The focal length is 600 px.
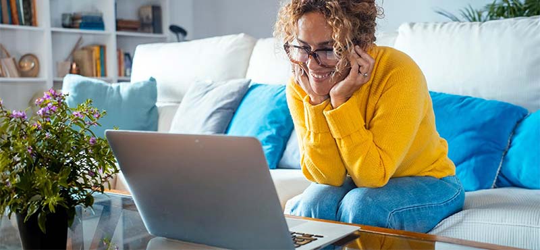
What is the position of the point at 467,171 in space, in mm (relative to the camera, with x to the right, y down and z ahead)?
(591, 138, 1811)

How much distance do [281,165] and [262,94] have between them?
32cm

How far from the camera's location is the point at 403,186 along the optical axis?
1424 mm

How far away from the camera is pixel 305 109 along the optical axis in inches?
57.5

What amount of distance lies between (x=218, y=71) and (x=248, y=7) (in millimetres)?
1904

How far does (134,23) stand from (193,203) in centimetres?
384

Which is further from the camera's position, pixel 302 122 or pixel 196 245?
pixel 302 122

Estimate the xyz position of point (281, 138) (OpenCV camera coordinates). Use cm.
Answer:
(4, 5, 231)

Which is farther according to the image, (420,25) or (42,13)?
(42,13)

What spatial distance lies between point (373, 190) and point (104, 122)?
5.54 feet

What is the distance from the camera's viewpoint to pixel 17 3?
155 inches

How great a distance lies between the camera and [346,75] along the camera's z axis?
1427mm

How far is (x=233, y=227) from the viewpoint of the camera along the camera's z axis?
0.94 metres

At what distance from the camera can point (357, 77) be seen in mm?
1385

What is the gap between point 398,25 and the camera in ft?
12.8

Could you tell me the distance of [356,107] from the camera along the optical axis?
139cm

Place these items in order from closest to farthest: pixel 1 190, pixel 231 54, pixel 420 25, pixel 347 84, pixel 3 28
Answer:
pixel 1 190 → pixel 347 84 → pixel 420 25 → pixel 231 54 → pixel 3 28

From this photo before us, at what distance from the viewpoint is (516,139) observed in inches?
72.3

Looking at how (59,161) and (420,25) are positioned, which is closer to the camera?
(59,161)

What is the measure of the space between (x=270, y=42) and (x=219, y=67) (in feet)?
0.97

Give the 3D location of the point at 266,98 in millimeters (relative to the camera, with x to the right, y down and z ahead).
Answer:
(-15, -104, 2412)

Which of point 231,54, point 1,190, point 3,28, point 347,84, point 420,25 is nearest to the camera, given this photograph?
point 1,190

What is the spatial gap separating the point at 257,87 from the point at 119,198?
1.20 m
